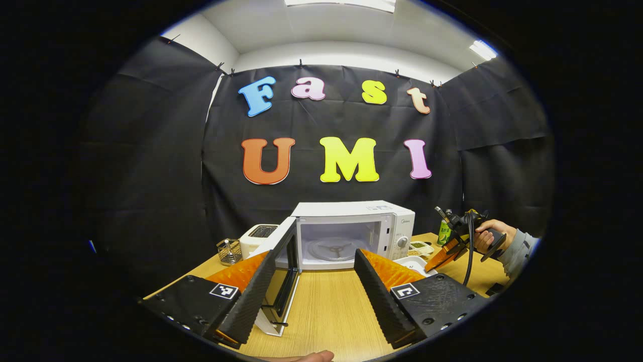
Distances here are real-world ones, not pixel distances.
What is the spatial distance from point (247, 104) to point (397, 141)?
3.241 feet

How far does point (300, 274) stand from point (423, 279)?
521 millimetres

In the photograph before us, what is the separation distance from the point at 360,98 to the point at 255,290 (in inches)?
44.52

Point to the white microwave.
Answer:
(351, 231)

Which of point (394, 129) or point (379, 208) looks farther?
point (394, 129)

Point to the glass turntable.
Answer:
(334,249)

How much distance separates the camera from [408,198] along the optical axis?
870 millimetres

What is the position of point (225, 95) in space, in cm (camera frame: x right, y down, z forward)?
(-63.8, -67.7, 79.8)

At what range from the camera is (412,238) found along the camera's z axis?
0.724 metres

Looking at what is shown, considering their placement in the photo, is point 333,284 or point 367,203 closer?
point 333,284

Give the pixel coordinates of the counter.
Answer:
(326, 306)

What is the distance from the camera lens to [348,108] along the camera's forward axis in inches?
35.21

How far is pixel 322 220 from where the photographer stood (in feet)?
1.458

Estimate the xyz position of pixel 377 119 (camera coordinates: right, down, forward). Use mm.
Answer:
(365, -459, 894)

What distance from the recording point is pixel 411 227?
0.444 m

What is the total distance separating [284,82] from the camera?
0.873 metres

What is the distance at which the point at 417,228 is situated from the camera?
0.857 m

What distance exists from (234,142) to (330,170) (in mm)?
592

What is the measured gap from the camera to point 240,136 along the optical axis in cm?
83.4

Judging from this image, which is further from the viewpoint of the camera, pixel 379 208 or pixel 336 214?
pixel 379 208
